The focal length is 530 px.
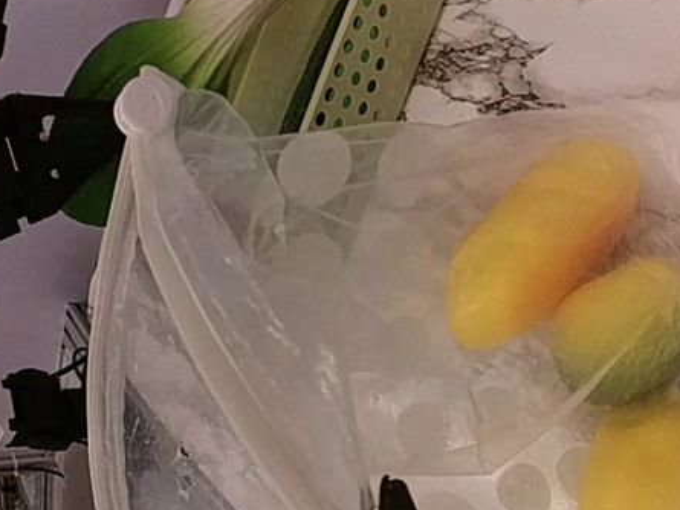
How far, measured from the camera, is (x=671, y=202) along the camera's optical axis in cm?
22.6

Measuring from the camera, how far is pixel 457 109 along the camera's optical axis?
0.31 metres

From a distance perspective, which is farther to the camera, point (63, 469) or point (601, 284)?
point (63, 469)

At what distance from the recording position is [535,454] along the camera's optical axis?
24.6 centimetres

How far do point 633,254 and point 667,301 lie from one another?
0.06 metres

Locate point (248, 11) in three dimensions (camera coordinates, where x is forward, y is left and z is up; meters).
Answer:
(0.280, 0.054, 0.140)

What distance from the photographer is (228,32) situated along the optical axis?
0.28 meters

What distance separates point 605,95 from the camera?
0.25 meters

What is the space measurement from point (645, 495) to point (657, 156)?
0.537 ft

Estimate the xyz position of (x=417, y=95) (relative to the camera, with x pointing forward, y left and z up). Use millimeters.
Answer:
(336, -51, 105)

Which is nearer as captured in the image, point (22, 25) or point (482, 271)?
point (482, 271)

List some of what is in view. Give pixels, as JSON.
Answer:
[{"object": "zip-top bag", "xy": [263, 384]}]

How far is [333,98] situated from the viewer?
0.29 meters

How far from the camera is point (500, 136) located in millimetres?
293

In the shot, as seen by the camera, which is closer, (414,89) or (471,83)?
(471,83)

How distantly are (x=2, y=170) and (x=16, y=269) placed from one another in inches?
21.13

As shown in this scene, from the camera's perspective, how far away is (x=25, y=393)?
50.0cm

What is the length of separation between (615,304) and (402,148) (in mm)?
171
